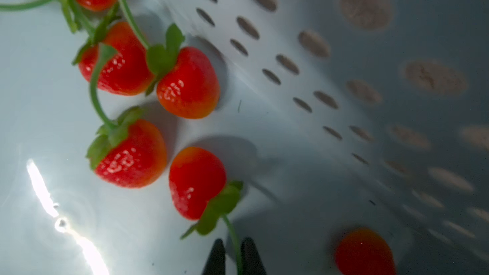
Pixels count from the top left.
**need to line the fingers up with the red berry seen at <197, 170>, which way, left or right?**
left

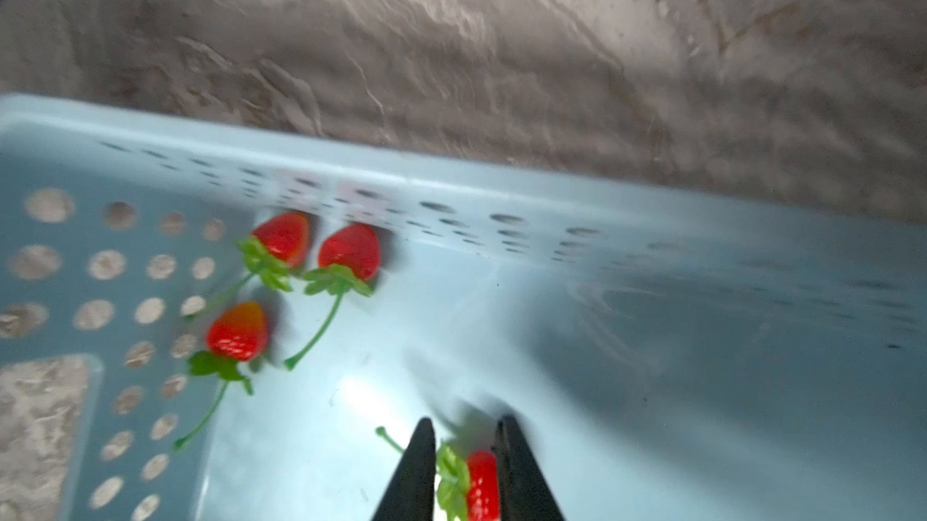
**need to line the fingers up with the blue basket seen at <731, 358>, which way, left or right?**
right

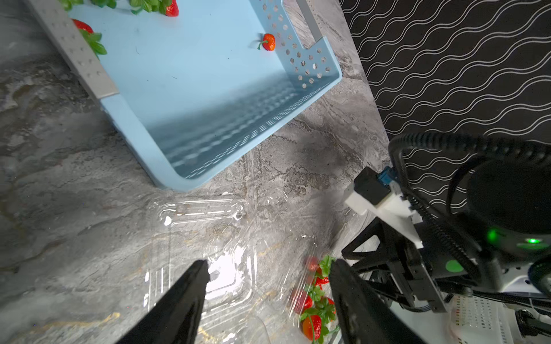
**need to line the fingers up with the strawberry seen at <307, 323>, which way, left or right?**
right

